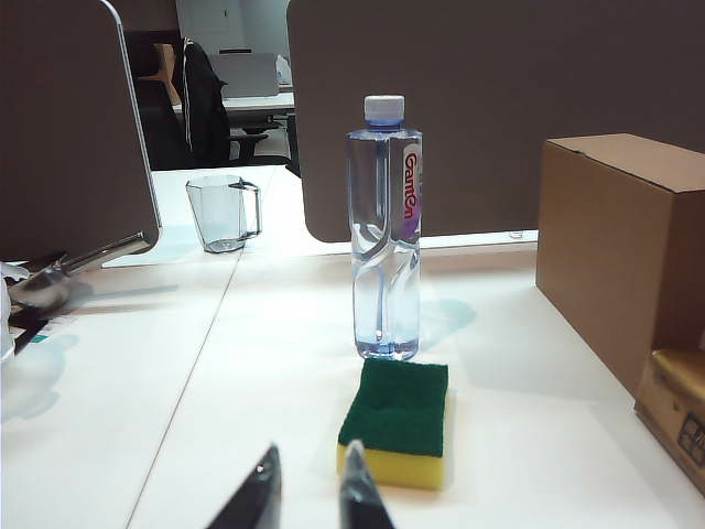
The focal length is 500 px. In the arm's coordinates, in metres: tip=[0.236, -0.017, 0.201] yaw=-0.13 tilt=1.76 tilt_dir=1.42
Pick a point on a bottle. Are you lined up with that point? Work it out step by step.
Bottle: at (386, 165)
Spot straight below the gripper: below the picture
Gap right in the picture ≈ 0.028 m
Gap up in the picture ≈ 0.320 m
Picture right, in the arm's axes = (cos(yaw), sin(yaw)) = (cos(-0.13), sin(-0.13)) = (0.992, -0.130)
Picture up, in the arm's axes = (-sin(yaw), cos(yaw)) = (0.130, 0.992)
Move = gap right × picture right + gap up × picture up = 0.028 × (0.992, -0.130) + 0.320 × (0.130, 0.992) = (0.069, 0.314) m
New position = tip + move = (0.236, -0.017) + (0.069, 0.314) = (0.305, 0.297) m
Distance to move = √(0.069² + 0.314²) = 0.321 m
Lined up (within 0.02 m)? 0.321 ≥ 0.02, so no
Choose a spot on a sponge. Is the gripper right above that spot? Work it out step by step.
Sponge: at (398, 408)
Spot straight below the gripper: below the picture
Gap right in the picture ≈ 0.023 m
Gap up in the picture ≈ 0.239 m
Picture right, in the arm's axes = (cos(yaw), sin(yaw)) = (cos(-0.13), sin(-0.13)) = (0.992, -0.130)
Picture up, in the arm's axes = (-sin(yaw), cos(yaw)) = (0.130, 0.992)
Move = gap right × picture right + gap up × picture up = 0.023 × (0.992, -0.130) + 0.239 × (0.130, 0.992) = (0.054, 0.234) m
New position = tip + move = (0.236, -0.017) + (0.054, 0.234) = (0.290, 0.217) m
Distance to move = √(0.054² + 0.234²) = 0.240 m
Lined up (within 0.02 m)? 0.240 ≥ 0.02, so no
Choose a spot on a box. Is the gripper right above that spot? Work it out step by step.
Box: at (620, 261)
Spot straight below the gripper: below the picture
Gap right in the picture ≈ 0.210 m
Gap up in the picture ≈ 0.307 m
Picture right, in the arm's axes = (cos(yaw), sin(yaw)) = (cos(-0.13), sin(-0.13)) = (0.992, -0.130)
Picture up, in the arm's axes = (-sin(yaw), cos(yaw)) = (0.130, 0.992)
Move = gap right × picture right + gap up × picture up = 0.210 × (0.992, -0.130) + 0.307 × (0.130, 0.992) = (0.248, 0.277) m
New position = tip + move = (0.236, -0.017) + (0.248, 0.277) = (0.484, 0.260) m
Distance to move = √(0.248² + 0.277²) = 0.372 m
Lined up (within 0.02 m)? 0.372 ≥ 0.02, so no
